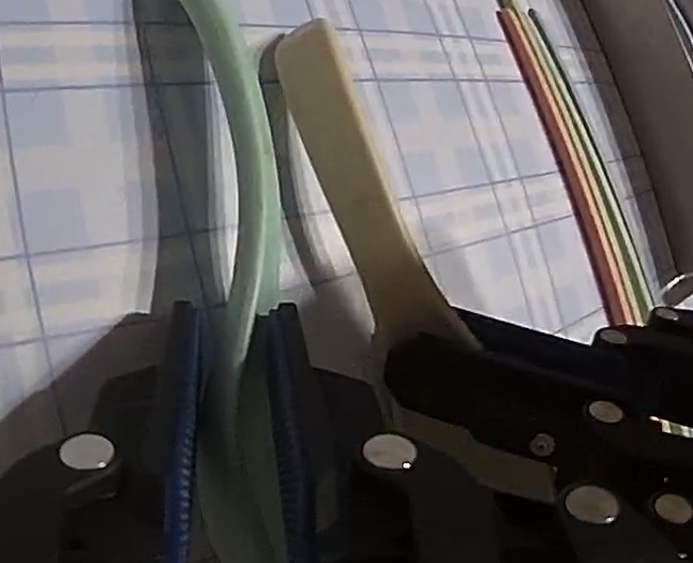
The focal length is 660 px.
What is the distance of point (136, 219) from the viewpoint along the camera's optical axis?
128mm

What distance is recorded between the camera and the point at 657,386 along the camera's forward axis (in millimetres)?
146

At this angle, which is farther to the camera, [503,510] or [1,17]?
[1,17]

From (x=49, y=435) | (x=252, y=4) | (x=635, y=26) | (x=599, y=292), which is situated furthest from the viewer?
(x=635, y=26)

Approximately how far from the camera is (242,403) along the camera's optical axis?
0.122 meters

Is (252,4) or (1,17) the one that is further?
(252,4)

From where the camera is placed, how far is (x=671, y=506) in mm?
97

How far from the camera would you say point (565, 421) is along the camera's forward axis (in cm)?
12.5

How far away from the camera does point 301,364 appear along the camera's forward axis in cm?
10.4

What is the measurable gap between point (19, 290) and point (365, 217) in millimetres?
74

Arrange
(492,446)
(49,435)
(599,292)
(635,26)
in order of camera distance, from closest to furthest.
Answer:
(49,435), (492,446), (599,292), (635,26)

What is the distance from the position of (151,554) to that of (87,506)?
11 mm

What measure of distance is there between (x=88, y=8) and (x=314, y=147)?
6.1 cm

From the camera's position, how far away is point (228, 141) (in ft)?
0.475

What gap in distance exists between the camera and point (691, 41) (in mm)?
295

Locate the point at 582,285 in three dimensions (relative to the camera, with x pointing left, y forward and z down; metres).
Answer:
(-0.082, 0.219, 0.004)

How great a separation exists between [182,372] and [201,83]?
74mm

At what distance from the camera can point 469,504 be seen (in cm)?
7.7

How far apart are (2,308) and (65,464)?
0.150ft

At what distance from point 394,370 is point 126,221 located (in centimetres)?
6.6

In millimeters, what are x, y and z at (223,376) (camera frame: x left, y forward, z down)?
(22, 119, 18)

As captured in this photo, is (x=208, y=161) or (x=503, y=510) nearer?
(x=503, y=510)

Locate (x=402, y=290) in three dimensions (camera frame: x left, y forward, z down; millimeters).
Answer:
(-12, 145, 2)
